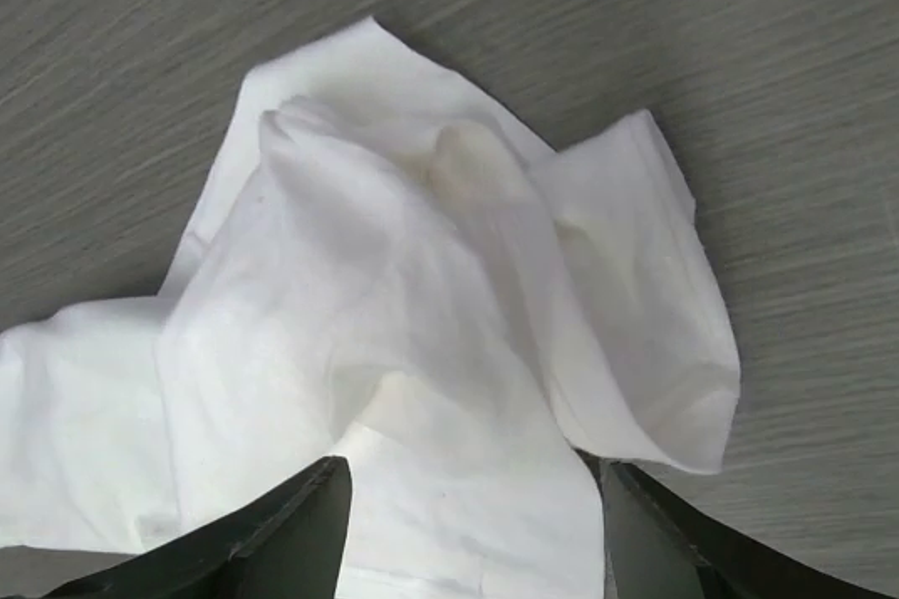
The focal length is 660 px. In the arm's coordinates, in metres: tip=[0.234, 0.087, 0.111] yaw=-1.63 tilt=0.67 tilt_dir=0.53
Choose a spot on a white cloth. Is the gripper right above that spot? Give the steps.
White cloth: pixel (428, 297)
Where the gripper would land: (552, 393)
Error right in the image ≈ -0.033 m
Error up in the image ≈ 0.029 m
Image right, in the arm's axes = (cos(yaw), sin(yaw)) = (cos(-1.63), sin(-1.63)) = (-0.059, -0.998)
Image up, in the arm's axes = (-sin(yaw), cos(yaw)) = (0.998, -0.059)
Move = error right × image right + error up × image up = -0.033 × (-0.059, -0.998) + 0.029 × (0.998, -0.059) = (0.031, 0.031) m
Goal = tip + move = (0.234, 0.087) + (0.031, 0.031) = (0.265, 0.118) m
Distance to move = √(0.031² + 0.031²) = 0.044 m
Lined up (within 0.02 m)? 0.044 ≥ 0.02, so no
